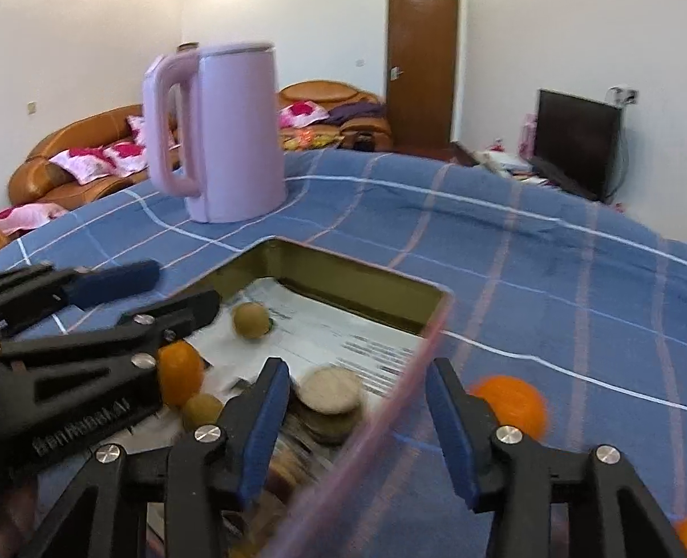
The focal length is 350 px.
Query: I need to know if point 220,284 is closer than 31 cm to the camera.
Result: Yep
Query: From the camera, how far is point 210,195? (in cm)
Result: 38.6 cm
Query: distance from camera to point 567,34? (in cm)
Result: 135.8 cm
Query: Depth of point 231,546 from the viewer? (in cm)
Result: 11.5 cm
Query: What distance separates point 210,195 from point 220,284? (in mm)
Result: 195 mm
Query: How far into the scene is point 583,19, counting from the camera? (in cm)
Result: 116.2 cm
